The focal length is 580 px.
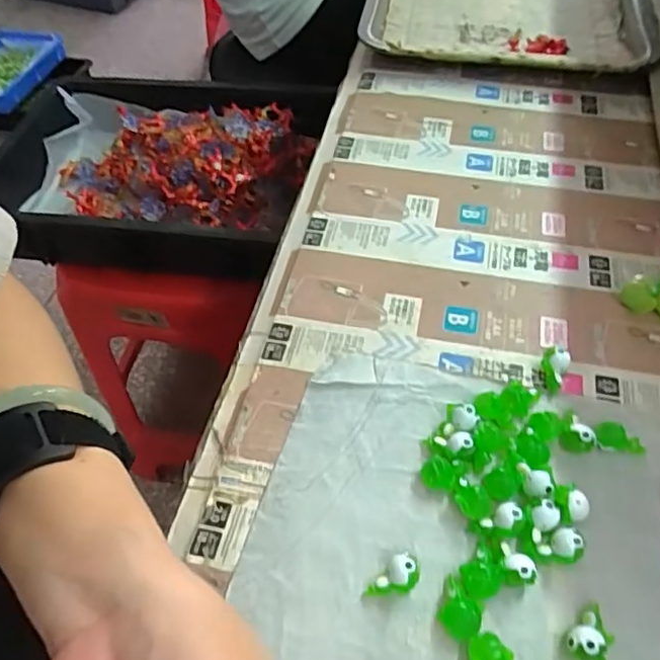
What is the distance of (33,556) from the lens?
20.1 centimetres

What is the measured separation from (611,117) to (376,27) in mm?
225

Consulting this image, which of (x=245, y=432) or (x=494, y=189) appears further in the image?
(x=494, y=189)

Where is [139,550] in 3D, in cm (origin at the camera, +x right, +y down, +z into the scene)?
(-6.3, 7.3, 19.4)

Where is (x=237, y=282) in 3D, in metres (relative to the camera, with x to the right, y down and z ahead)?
(-0.113, -0.057, 0.712)

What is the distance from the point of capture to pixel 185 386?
1.344 meters

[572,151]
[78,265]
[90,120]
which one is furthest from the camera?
[90,120]

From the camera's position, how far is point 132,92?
2.877 ft

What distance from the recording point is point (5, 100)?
2.056 m

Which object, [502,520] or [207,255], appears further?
[207,255]

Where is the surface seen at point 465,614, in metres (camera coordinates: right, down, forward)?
(0.058, 0.121, 0.244)

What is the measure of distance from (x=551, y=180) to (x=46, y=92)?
7.081ft

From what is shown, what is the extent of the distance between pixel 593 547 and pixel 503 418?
72 mm

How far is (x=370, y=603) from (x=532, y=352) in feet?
0.550

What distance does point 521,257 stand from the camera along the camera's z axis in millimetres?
381

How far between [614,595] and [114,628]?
21.0 centimetres

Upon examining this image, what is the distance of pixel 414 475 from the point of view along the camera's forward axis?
0.958ft

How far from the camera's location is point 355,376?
1.075 feet

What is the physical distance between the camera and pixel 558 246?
0.387 metres

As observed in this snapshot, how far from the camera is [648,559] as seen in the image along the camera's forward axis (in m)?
0.262

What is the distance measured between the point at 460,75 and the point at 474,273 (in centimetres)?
23.0

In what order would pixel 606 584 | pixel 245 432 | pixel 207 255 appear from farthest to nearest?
pixel 207 255 → pixel 245 432 → pixel 606 584

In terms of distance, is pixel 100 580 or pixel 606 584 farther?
pixel 606 584
